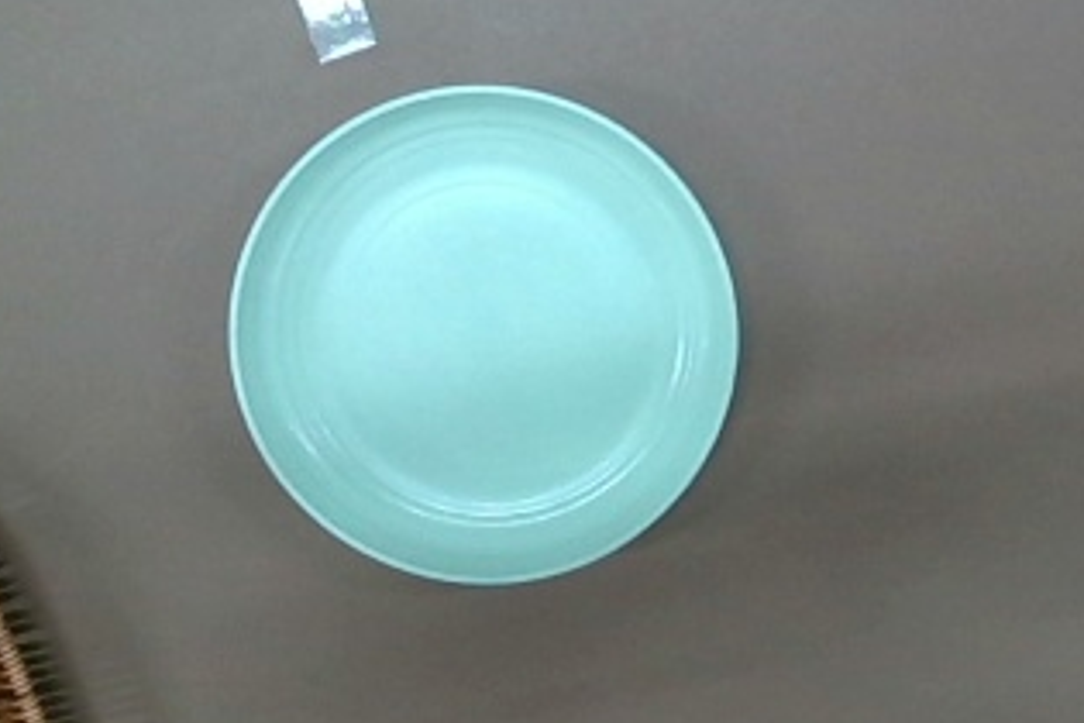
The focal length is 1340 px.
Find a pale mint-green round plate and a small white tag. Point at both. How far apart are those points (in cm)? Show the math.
Pale mint-green round plate: at (483, 328), depth ≈ 54.3 cm
Small white tag: at (338, 18), depth ≈ 52.5 cm
Gap across the image ≈ 13.4 cm
Depth gap = 54.3 - 52.5 = 1.8 cm
Distance = √(gap across the image² + depth gap²) = √(13.4² + 1.8²) = 13.5 cm
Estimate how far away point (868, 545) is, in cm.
56.5
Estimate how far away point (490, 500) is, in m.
0.551
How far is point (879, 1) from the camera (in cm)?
53.0
